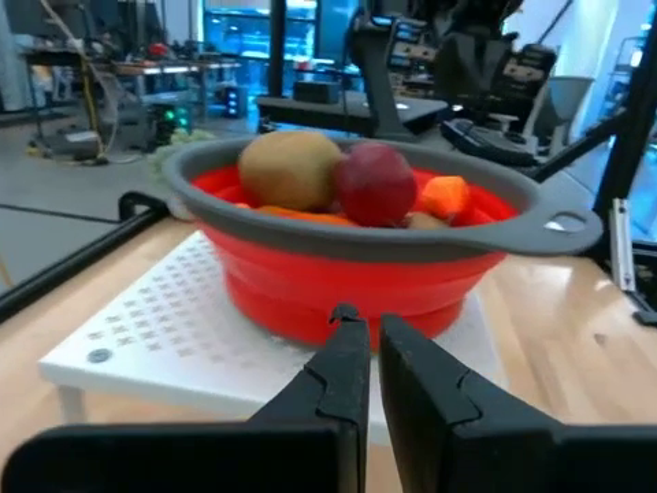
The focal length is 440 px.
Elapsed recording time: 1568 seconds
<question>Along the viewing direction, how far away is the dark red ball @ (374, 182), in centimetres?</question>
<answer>24.0</answer>
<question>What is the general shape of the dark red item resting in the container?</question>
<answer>Roughly round.</answer>
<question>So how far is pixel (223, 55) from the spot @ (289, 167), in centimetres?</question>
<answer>581.3</answer>
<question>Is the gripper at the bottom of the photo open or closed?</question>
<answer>Closed, or very nearly so.</answer>
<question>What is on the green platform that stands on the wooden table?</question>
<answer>The platform is white, not green; it holds a colander-like container of produce.</answer>
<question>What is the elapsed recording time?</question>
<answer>The elapsed recording time is 1568 seconds.</answer>
